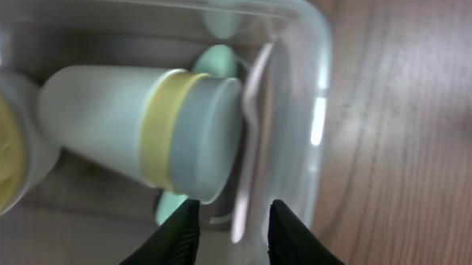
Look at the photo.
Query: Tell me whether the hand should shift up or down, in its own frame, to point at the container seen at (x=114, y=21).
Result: Up.
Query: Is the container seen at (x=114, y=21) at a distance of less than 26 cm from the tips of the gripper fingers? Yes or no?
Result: Yes.
